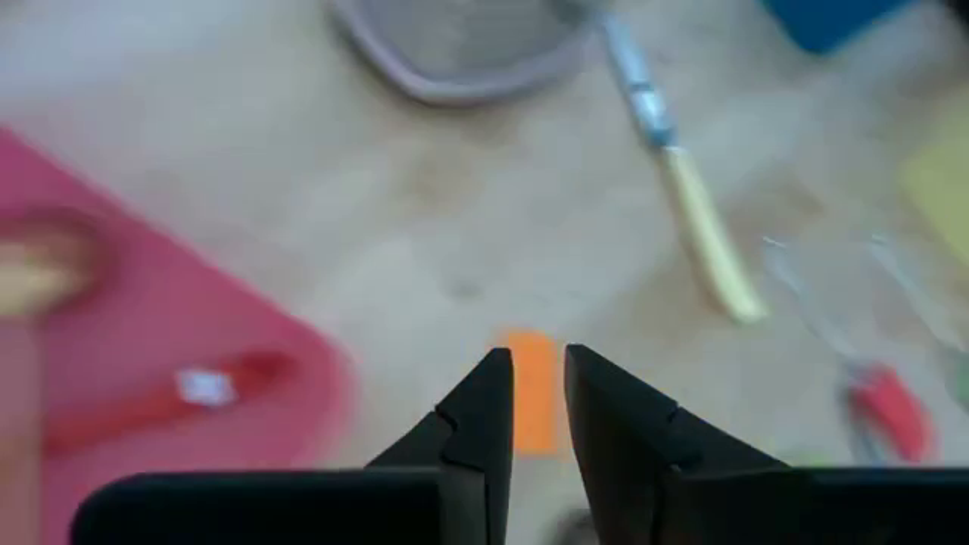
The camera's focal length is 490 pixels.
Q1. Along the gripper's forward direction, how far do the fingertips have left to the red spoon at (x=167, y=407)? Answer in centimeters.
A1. Still 7.6 centimeters.

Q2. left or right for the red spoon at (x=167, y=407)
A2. Left, that's it.

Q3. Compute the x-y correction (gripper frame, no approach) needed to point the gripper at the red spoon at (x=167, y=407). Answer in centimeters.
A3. Go 14.5 centimeters left and 6.6 centimeters down.

